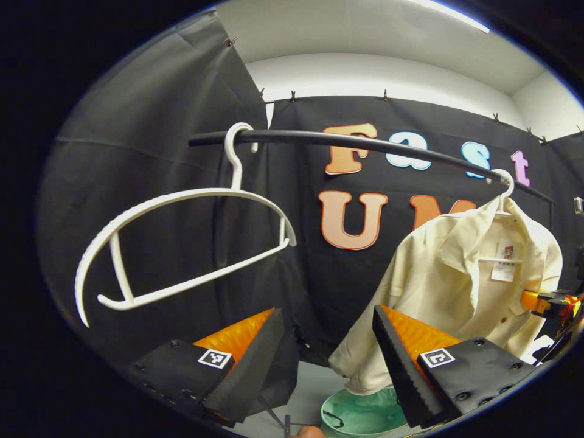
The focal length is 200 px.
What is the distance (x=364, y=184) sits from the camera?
87.2 cm

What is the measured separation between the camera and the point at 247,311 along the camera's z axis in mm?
799

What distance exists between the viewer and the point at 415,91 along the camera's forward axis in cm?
78.4

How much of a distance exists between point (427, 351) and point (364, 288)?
0.933 meters

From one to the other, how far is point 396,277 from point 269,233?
0.753m

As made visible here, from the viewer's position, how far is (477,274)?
0.189 m

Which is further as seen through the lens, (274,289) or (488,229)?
(274,289)

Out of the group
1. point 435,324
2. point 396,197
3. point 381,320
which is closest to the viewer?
point 381,320

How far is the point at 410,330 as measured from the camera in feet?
0.280

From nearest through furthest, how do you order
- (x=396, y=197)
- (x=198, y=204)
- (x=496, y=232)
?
(x=496, y=232) → (x=198, y=204) → (x=396, y=197)

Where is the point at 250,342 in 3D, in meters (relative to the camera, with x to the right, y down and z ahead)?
(-0.028, 0.079, 0.089)

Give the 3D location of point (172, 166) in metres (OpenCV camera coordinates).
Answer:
(-0.328, -0.156, 0.434)

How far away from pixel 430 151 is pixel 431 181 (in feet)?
2.341

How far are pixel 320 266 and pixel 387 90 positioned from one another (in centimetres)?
127.1

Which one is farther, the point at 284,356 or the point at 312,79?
the point at 312,79

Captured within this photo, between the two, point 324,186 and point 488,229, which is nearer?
point 488,229

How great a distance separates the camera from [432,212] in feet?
2.394

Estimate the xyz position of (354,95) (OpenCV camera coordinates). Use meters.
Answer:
(0.331, -0.855, 0.913)

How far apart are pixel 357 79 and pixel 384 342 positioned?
56.06 inches

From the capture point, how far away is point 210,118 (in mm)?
538

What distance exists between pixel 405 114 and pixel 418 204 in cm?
60.0

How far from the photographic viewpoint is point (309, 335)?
40.12 inches

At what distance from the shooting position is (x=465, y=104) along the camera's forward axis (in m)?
0.658
